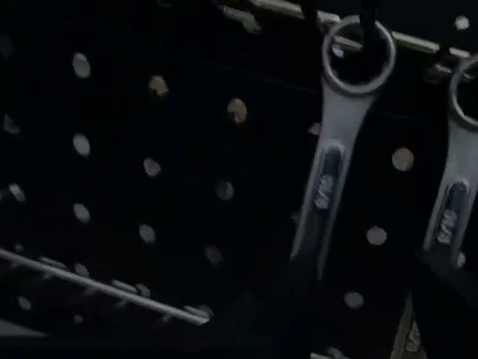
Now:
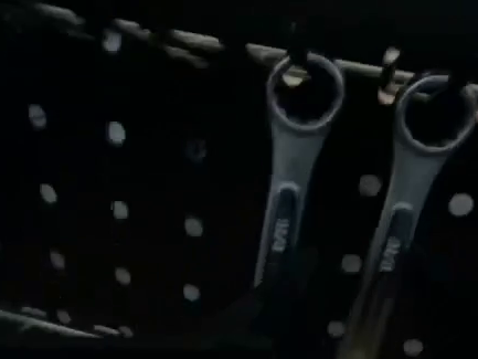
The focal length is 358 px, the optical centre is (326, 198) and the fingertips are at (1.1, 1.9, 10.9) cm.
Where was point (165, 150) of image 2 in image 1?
[205, 110]
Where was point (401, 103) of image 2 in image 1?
[454, 78]
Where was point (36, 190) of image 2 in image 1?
[69, 140]
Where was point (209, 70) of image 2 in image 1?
[261, 33]
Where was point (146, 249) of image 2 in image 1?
[173, 208]
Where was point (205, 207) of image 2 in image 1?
[238, 172]
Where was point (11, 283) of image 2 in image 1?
[33, 233]
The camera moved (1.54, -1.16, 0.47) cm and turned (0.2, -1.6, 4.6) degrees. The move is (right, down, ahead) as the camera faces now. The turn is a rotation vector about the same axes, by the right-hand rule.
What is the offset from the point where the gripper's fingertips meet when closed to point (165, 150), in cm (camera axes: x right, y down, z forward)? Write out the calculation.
In image 1: (205, 110)
Lens distortion: small
With the camera's turn undone = (205, 110) rotated by (-0.2, 1.6, -4.6) degrees = (210, 122)
Parallax in x = 210 − 165 = 45 px
Pixels from centre = 210 − 326 = -116 px
Depth = (focal length × move right − pixels from centre × move ahead) / parallax = (358 × 1.54 − (-116) × 0.47) / 45 = (551.32 − (-54.52)) / 45 = 605.84 / 45 = 13.5 cm
Right of the camera = (x − centre x) × depth / focal length = (165 − 326) × 13.5 / 358 = -6.1 cm
Down from the camera = (y − centre y) × depth / focal length = (150 − 198) × 13.5 / 358 = -1.8 cm
From the fingertips = (right, down, depth) − fingertips = (-6.1, -1.8, 13.5) − (1.1, 1.9, 10.9) = (-7.2, -3.7, 2.6) cm
Between the fingers? no
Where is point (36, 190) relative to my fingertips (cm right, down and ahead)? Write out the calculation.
In image 1: (69, 140)
Lens distortion: small
With the camera's turn undone = (69, 140) rotated by (-0.2, 1.6, -4.6) degrees = (80, 162)
Parallax in x = 80 − 36 = 44 px
Pixels from centre = 80 − 326 = -246 px
Depth = (focal length × move right − pixels from centre × move ahead) / parallax = (358 × 1.54 − (-246) × 0.47) / 44 = (551.32 − (-115.62)) / 44 = 666.94 / 44 = 15.2 cm
Right of the camera ≈ -12.5 cm
Down from the camera ≈ -0.3 cm
From the fingertips = (right, down, depth) − fingertips = (-12.5, -0.3, 15.2) − (1.1, 1.9, 10.9) = (-13.6, -2.2, 4.3) cm
Between the fingers? no
